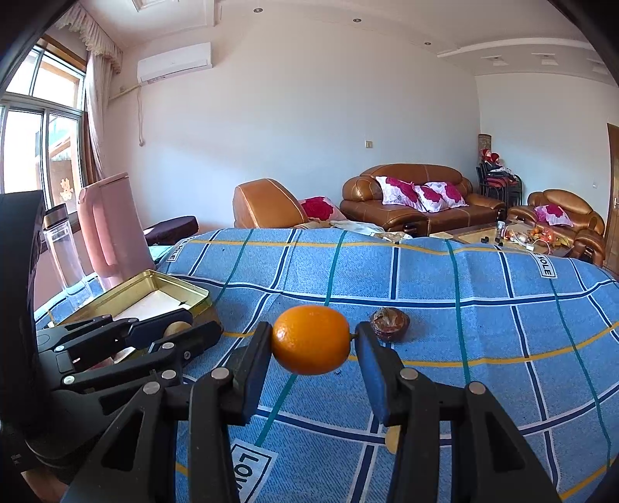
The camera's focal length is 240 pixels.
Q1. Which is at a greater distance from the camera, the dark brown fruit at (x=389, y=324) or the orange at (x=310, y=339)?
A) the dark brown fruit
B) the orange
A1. A

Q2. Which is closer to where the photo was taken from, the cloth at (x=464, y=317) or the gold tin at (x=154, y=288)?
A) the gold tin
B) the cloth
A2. B

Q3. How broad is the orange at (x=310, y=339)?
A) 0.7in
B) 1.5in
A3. B

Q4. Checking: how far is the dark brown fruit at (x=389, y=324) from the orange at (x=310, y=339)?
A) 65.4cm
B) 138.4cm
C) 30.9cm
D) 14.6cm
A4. D

